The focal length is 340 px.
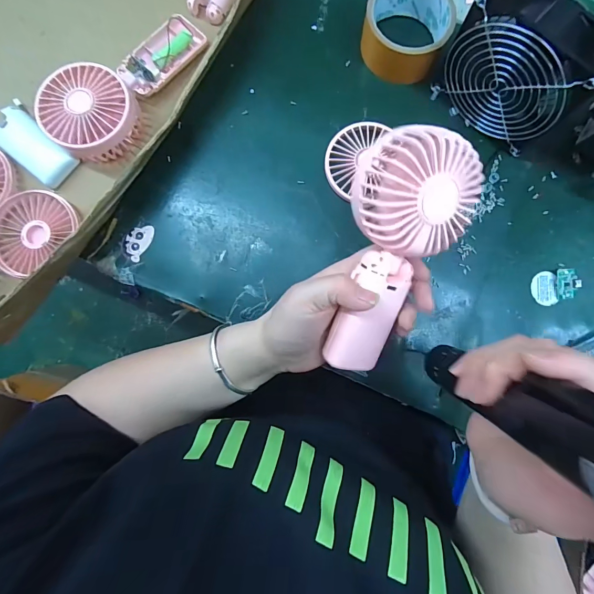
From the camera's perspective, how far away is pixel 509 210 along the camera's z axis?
0.34 m

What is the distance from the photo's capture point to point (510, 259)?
1.103 feet

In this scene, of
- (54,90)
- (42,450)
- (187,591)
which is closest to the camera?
(187,591)

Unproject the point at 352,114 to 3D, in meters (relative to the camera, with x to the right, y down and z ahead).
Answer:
(0.061, -0.201, 0.357)

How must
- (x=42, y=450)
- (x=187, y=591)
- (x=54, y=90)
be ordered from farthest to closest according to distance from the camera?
1. (x=54, y=90)
2. (x=42, y=450)
3. (x=187, y=591)

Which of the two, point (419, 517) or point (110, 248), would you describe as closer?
point (419, 517)

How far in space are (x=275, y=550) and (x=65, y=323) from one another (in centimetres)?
108.7

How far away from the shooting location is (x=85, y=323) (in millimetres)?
1060

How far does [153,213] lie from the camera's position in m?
0.36

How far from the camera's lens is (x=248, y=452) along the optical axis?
0.793 ft

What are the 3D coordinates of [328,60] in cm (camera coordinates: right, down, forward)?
(3.5, -26.3, 35.9)

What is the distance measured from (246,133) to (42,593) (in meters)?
0.37

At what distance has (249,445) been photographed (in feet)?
0.81

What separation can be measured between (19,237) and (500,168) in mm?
507

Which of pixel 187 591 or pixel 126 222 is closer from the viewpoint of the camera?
pixel 187 591

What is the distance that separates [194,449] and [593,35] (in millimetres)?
420

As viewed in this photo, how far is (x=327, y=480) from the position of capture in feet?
0.82

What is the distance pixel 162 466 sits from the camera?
227 millimetres

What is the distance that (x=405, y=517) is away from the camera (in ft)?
0.81

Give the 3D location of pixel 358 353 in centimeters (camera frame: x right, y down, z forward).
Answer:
(4.8, 4.3, 26.7)

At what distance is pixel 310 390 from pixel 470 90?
1.110 ft

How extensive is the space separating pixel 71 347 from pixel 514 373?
1165 mm

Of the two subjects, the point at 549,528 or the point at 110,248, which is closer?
the point at 549,528
